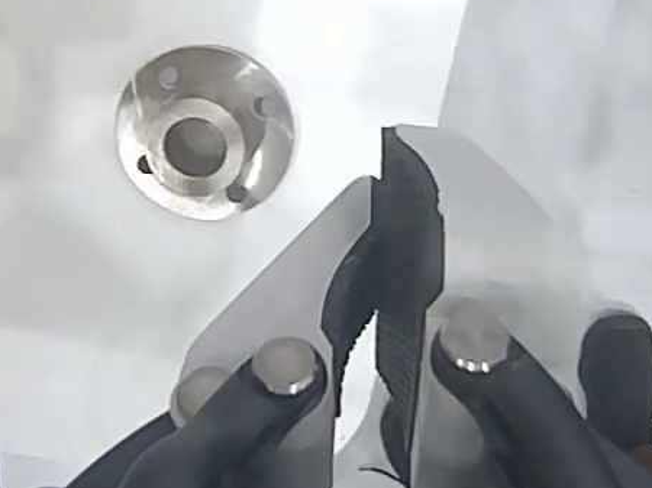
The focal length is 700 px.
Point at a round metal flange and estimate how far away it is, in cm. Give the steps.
Pixel: (205, 120)
Edges: (116, 132), (294, 132)
Size in the image = 294 − 116 = 178 px
True size ≈ 5.7 cm
Depth = focal length × true size ÷ size in the image = 700 × 5.7 ÷ 178 = 22.4 cm
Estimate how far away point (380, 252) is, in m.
0.117
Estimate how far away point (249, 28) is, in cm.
21.6
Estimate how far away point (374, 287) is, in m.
0.116
